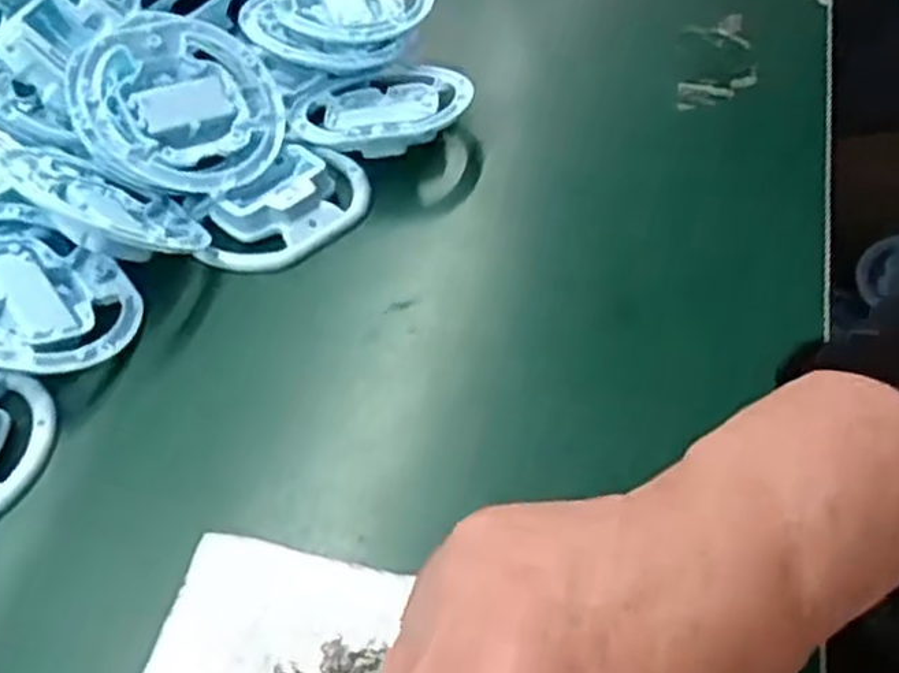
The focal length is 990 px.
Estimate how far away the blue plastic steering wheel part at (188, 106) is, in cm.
53.7
